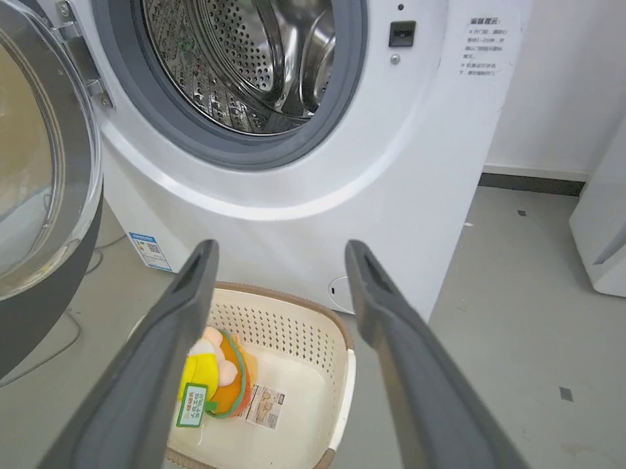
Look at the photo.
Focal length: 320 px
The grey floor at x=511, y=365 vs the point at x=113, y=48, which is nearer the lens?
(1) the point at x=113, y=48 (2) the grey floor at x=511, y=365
1
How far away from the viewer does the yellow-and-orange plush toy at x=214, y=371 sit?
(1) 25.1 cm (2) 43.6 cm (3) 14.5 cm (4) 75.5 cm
2
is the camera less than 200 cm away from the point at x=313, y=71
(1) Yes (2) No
1
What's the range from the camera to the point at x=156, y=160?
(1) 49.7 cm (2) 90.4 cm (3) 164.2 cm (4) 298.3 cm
1
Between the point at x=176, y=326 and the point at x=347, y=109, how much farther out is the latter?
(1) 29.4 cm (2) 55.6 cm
1
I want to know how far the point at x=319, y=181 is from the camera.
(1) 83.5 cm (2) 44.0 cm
2
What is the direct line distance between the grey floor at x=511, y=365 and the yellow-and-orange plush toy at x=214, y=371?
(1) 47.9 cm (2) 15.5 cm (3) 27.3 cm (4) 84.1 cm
1
